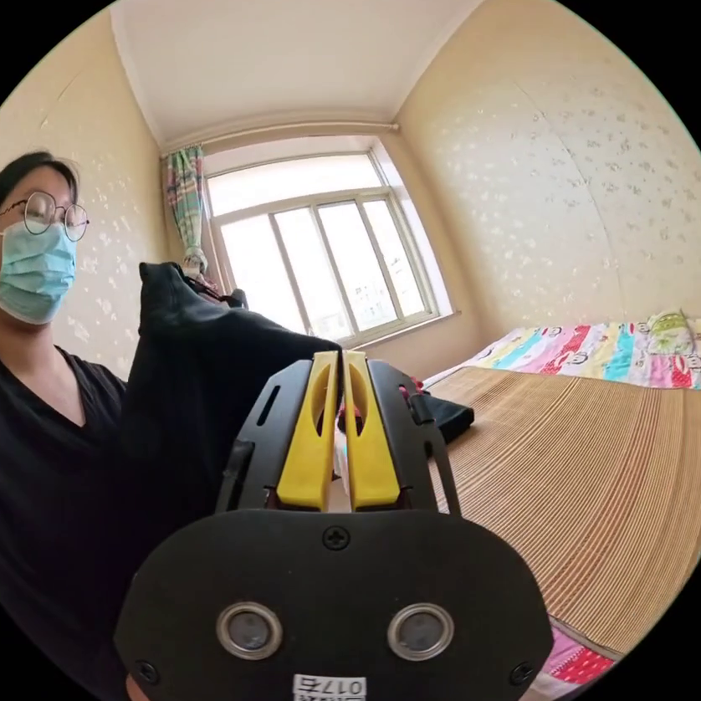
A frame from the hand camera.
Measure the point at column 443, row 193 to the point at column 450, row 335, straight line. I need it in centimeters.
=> About 132.0 cm
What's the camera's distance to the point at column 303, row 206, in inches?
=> About 69.0 in
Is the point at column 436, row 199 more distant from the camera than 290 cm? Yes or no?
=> No
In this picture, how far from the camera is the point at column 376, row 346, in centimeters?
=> About 173.1 cm
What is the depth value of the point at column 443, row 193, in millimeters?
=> About 1782 mm
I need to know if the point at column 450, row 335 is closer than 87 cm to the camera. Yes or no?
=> No
